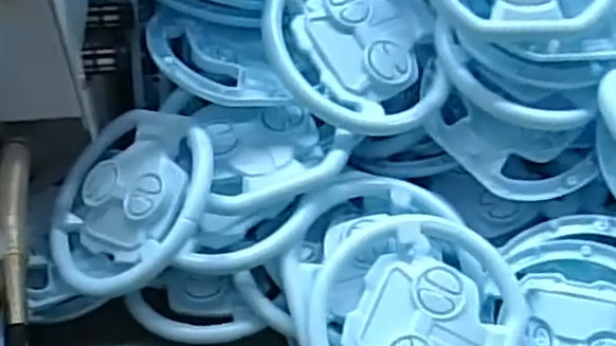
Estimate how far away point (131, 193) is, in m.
0.357
